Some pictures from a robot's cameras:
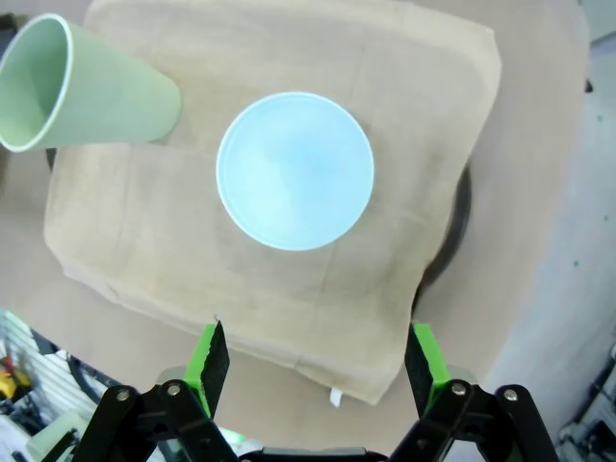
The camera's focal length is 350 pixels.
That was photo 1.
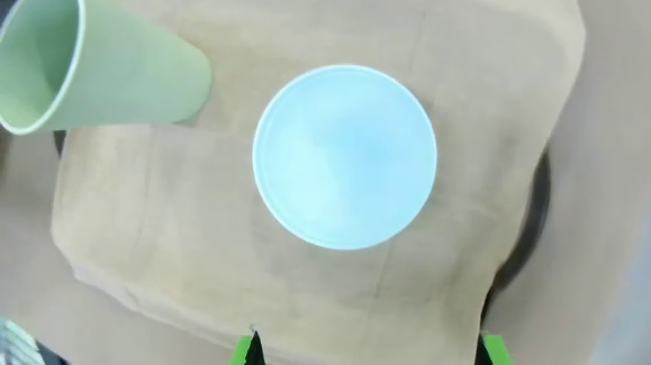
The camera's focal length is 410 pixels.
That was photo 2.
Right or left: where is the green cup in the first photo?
left
